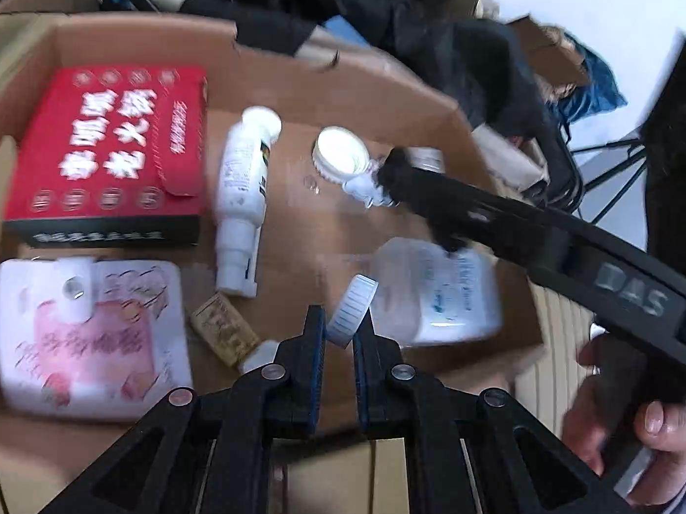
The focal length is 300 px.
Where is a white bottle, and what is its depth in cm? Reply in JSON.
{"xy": [243, 198], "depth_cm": 14.6}
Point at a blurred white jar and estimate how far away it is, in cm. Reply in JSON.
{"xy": [438, 296], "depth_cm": 15.8}
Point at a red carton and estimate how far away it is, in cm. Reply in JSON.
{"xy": [111, 152], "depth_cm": 10.9}
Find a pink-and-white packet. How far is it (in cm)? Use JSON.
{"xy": [89, 336], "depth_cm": 9.1}
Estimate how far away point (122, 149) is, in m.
0.11
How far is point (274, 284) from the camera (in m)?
0.16
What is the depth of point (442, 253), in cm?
17.3
